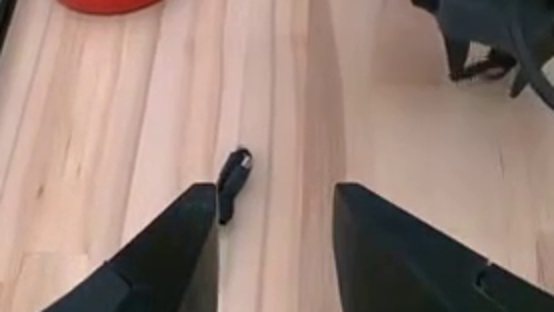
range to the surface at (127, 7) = 50 cm
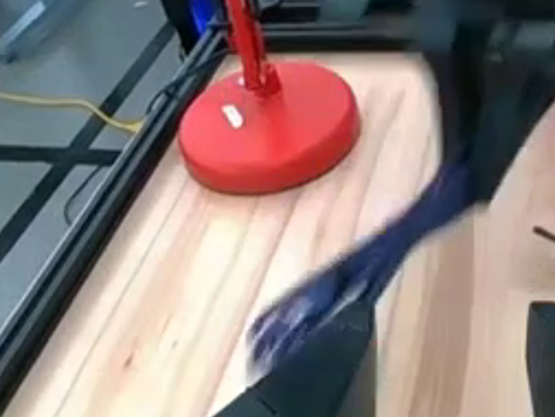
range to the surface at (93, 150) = 220 cm
